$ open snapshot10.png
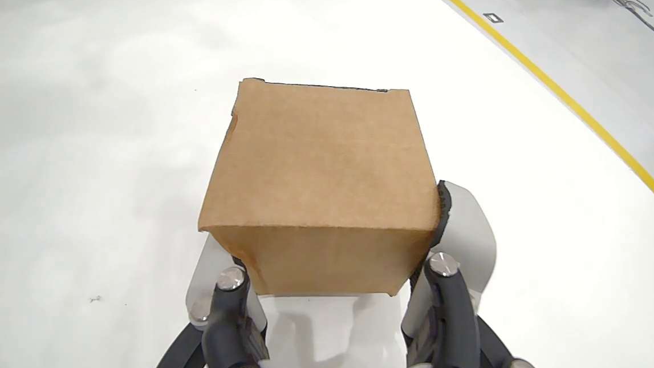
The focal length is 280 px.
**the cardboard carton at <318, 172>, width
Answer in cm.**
8.0 cm

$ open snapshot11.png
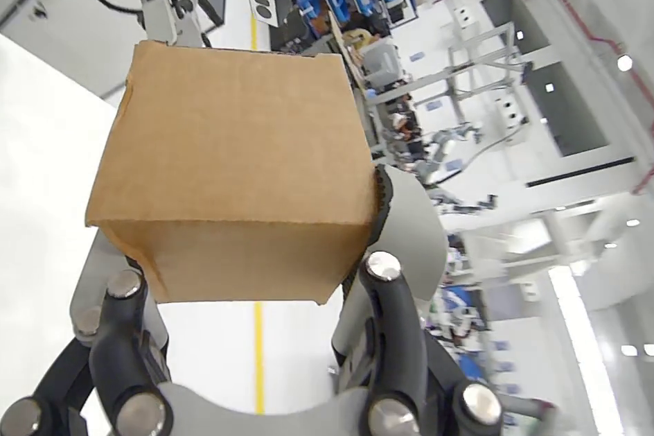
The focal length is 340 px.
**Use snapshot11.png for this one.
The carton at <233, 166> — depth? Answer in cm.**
9.6 cm

